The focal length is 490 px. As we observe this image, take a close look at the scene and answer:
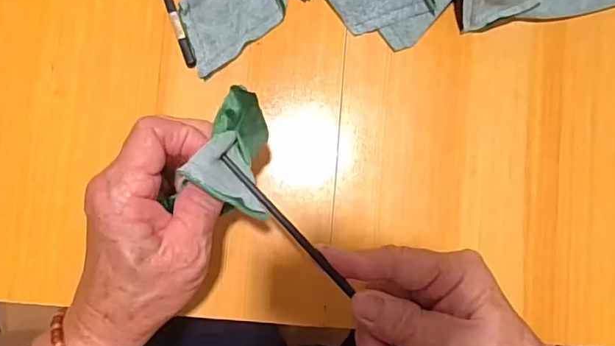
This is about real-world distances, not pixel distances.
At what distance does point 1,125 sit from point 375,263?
11.20 inches

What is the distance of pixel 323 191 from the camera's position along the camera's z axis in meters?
0.357

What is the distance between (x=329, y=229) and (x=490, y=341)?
135mm

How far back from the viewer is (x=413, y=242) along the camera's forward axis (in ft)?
1.171

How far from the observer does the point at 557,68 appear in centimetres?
36.8

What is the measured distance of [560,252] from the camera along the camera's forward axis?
360 mm

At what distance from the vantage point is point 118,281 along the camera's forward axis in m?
0.252

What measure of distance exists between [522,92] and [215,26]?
0.230 m

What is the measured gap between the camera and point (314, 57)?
14.33 inches

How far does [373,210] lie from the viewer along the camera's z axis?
0.358 meters

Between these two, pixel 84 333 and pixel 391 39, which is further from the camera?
pixel 391 39

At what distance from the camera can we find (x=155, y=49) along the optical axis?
360 mm

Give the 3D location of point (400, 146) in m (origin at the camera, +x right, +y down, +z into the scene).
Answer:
(0.068, -0.019, 0.361)

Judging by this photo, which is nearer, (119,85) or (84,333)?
(84,333)

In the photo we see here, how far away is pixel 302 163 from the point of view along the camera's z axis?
359mm

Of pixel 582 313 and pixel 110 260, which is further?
pixel 582 313

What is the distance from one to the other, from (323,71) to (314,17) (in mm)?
41

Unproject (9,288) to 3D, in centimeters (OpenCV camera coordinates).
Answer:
(-21.1, 8.2, 34.9)

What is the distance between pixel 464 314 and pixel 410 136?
0.140 metres

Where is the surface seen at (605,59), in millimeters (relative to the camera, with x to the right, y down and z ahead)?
(221, -84, 366)

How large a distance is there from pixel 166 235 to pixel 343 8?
206 mm
